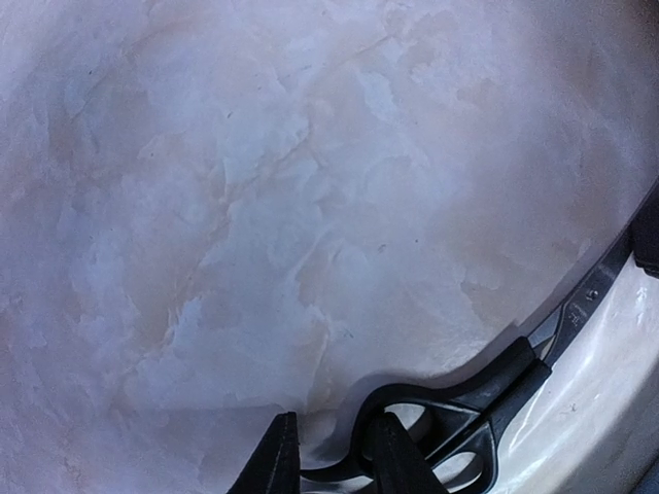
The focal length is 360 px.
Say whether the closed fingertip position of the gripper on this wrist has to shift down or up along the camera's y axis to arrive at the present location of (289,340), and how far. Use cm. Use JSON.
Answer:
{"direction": "up", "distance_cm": 2.6}

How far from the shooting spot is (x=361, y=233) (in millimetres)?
91

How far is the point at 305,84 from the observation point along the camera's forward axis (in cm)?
8.7

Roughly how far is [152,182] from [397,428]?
89 mm

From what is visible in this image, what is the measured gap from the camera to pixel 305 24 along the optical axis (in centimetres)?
8.5

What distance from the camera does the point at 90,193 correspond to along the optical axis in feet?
0.29

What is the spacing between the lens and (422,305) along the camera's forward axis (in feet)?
0.30

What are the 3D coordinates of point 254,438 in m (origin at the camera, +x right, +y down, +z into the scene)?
(-0.022, 0.057, 0.096)

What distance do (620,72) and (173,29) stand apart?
0.471ft

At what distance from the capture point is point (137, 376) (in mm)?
94

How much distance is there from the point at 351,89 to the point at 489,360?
84mm

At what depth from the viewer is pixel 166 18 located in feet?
0.28

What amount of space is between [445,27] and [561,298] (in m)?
0.09

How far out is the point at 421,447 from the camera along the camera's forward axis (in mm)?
94

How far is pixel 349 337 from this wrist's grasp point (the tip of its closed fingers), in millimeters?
28

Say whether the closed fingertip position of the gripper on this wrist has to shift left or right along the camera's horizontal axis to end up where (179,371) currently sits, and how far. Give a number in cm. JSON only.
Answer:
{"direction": "left", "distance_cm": 4.4}

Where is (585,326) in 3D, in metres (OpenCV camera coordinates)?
(0.080, 0.025, 0.094)

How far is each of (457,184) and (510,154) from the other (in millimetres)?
18

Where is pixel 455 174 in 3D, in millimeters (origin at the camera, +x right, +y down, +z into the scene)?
(32, -19, 89)

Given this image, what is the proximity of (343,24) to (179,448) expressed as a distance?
0.13 metres

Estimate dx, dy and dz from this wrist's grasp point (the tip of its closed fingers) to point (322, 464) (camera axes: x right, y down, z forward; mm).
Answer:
(-4, 15, 3)

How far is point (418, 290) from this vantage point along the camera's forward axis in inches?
3.63
